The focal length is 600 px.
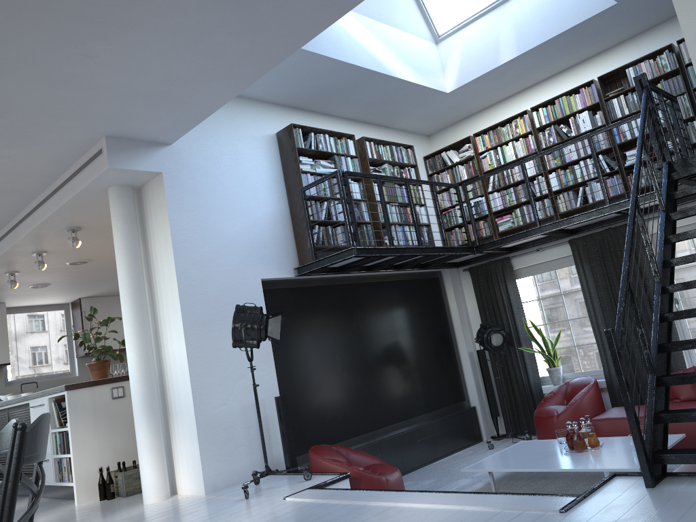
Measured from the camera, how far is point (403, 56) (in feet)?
24.0

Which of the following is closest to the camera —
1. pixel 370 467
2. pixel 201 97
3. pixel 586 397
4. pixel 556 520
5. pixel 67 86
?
pixel 556 520

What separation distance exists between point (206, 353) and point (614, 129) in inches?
207

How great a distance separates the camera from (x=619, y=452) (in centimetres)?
519

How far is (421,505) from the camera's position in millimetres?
3620

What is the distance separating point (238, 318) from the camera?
17.1 ft

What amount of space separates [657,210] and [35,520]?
23.8ft

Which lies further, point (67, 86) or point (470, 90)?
point (470, 90)

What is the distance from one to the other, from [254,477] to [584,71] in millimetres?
6138

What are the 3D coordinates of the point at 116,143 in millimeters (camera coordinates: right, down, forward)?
(-2148, -870, 5590)

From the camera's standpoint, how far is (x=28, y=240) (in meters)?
7.28

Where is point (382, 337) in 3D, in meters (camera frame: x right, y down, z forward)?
(0.43, 1.26, 7.56)

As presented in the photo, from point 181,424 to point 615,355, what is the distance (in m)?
3.92

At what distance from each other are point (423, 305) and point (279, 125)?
3151mm

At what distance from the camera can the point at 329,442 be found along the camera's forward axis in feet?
21.4

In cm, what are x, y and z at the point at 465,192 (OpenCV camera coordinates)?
(152, -57, 775)

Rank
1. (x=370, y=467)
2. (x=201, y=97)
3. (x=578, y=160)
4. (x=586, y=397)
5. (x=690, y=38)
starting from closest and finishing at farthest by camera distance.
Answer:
(x=690, y=38) < (x=201, y=97) < (x=370, y=467) < (x=586, y=397) < (x=578, y=160)

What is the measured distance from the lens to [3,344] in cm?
1062

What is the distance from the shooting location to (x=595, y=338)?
747 cm

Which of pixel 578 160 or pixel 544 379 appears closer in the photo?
pixel 578 160

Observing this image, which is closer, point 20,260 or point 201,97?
point 201,97

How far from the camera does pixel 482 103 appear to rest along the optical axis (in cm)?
841

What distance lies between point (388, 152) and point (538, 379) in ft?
11.8
